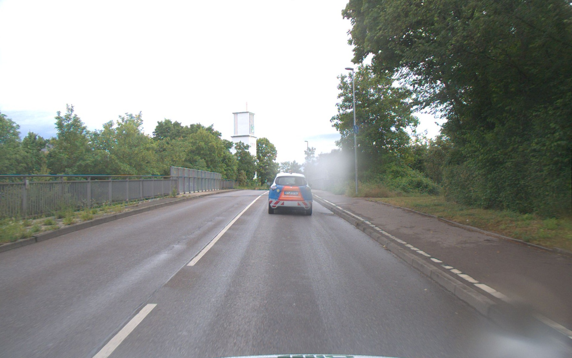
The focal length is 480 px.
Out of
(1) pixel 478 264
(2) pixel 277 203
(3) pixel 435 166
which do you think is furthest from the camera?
(3) pixel 435 166

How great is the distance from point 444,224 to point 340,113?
101 feet

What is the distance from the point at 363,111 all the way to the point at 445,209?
25.5 m

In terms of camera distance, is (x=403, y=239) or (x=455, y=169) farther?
(x=455, y=169)

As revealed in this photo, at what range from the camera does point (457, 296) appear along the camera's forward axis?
616 cm

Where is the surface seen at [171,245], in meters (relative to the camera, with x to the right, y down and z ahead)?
(-2.52, 1.39, 10.20)

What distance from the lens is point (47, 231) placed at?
1113 centimetres

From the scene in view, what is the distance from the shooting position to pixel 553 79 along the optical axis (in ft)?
39.1

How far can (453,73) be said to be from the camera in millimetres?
14826

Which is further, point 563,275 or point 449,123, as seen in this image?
point 449,123

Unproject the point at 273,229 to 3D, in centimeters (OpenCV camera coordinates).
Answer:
(-46, 139, 1316)

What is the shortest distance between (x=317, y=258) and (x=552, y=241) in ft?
13.9

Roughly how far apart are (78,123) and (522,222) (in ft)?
140

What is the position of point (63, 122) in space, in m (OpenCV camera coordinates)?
(-20.87, -4.72, 44.24)

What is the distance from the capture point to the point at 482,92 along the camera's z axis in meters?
14.9

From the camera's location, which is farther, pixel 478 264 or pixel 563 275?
pixel 478 264

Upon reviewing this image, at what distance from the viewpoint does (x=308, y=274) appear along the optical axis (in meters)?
7.43

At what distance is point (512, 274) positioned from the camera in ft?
21.9

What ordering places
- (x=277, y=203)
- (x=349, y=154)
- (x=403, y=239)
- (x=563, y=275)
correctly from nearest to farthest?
(x=563, y=275) → (x=403, y=239) → (x=277, y=203) → (x=349, y=154)

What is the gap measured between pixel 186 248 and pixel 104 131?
1722 inches

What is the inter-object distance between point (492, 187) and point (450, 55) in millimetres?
4243

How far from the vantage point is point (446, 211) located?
15074 millimetres

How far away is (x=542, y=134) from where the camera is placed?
12529mm
